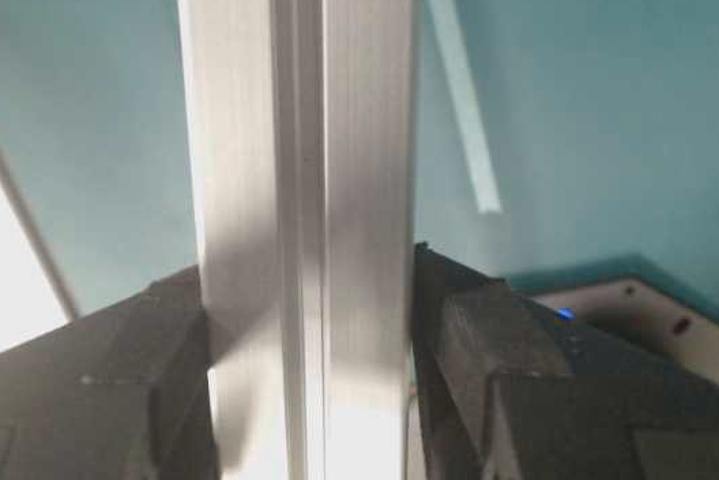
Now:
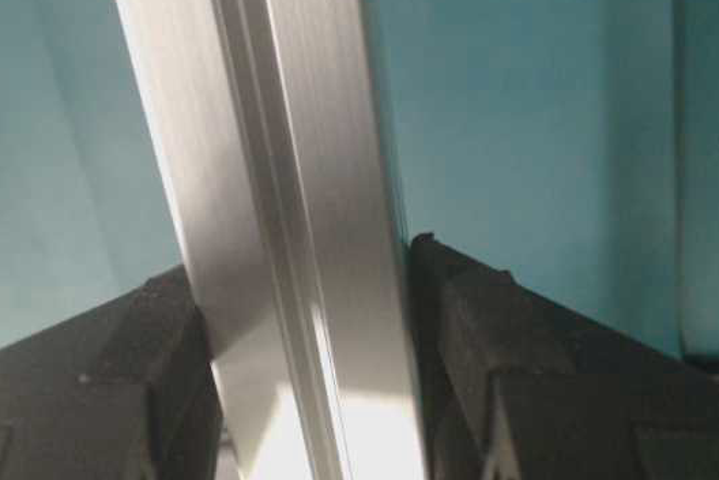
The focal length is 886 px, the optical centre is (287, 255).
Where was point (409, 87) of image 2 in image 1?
[564, 66]
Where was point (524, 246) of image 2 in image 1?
[692, 219]
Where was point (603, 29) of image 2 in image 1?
out of view
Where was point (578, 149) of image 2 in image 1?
out of view
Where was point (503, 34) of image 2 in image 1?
[662, 3]
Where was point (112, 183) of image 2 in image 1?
hidden
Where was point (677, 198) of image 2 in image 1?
out of view
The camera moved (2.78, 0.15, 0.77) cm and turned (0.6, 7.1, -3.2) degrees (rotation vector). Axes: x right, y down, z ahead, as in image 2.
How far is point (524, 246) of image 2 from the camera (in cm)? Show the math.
Match in image 1: (692, 219)
Lens distortion: small
Corrected for the turn = (692, 219) rotated by (-0.6, -7.1, 3.2) degrees = (567, 248)
Disparity in x = 567 - 524 = 43 px
Pixels from centre = 567 - 287 = 280 px
Depth = (focal length · move right - pixels from centre · move ahead) / disparity = (886 · 2.78 - 280 · 0.77) / 43 = (2463.08 - 215.6) / 43 = 2247.48 / 43 = 52.3 cm
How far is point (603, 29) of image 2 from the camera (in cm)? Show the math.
Match in image 1: out of view, so can't triangulate
Estimated depth ≈ 45.9 cm
